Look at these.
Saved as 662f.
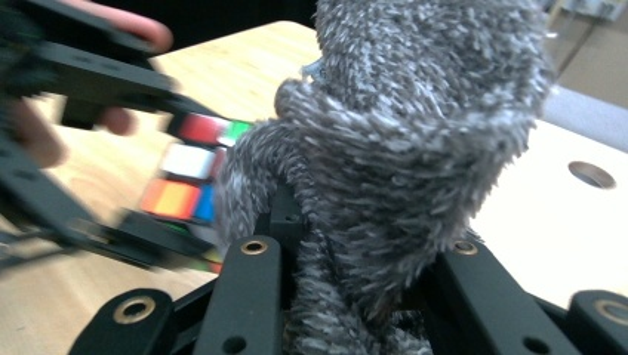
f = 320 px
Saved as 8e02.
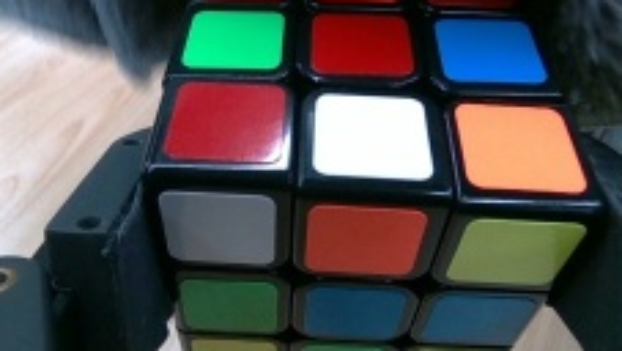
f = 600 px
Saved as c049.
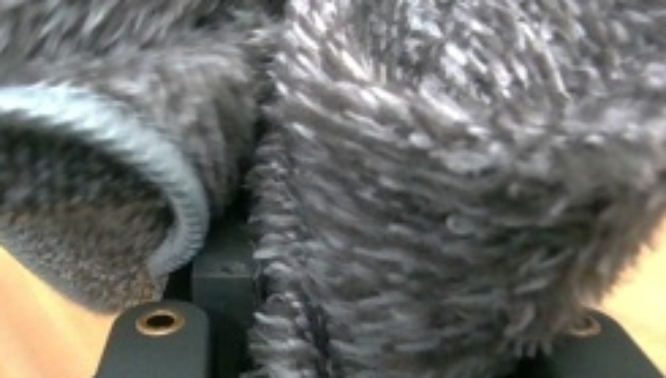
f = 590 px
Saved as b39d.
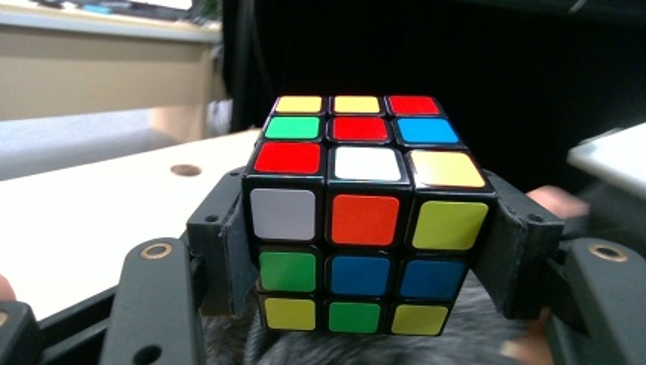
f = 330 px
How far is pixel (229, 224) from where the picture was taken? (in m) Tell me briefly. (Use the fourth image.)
Close to 0.075m.
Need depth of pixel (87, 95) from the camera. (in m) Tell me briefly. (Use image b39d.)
Depth: 1.380m.
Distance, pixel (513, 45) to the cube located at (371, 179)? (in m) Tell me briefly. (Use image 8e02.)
Roughly 0.035m in a straight line.
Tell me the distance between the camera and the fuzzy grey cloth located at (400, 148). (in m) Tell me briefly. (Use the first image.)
Its depth is about 0.058m.
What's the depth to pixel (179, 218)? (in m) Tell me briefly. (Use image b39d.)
Pixel (179, 218) sits about 0.395m away.
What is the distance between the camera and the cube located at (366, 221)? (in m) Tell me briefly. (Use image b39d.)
0.085m.
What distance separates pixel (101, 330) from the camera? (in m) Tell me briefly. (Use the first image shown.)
0.052m.
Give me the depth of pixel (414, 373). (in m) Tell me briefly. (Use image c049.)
That's 0.067m.
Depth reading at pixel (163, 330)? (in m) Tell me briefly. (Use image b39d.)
Pixel (163, 330) sits about 0.050m away.
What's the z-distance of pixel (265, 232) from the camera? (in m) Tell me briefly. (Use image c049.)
It's roughly 0.079m from the lens.
